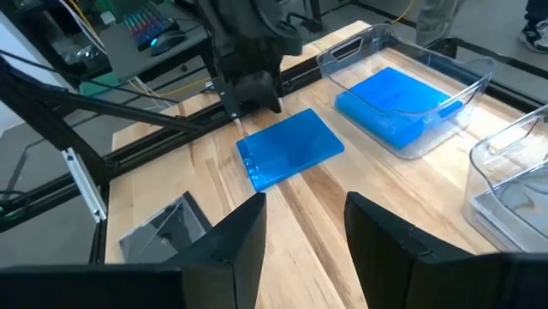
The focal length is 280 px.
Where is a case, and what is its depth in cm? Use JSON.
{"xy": [381, 72], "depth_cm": 56.4}
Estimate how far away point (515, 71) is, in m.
1.722
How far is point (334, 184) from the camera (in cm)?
44.8
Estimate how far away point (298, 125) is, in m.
0.557
